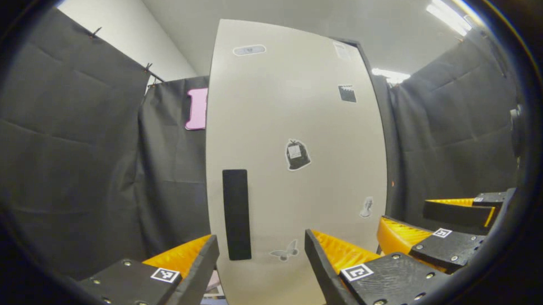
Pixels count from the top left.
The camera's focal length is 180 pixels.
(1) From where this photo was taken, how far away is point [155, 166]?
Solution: 1027 mm
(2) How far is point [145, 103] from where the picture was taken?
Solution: 1127 mm
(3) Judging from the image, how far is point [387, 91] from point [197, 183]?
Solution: 1545 mm
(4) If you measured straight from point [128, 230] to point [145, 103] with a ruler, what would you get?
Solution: 1089 mm
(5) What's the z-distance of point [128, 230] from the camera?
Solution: 737 mm
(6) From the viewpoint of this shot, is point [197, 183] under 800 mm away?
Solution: no
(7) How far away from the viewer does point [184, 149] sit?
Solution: 1137 mm
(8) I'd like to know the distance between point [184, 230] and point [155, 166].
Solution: 519 mm
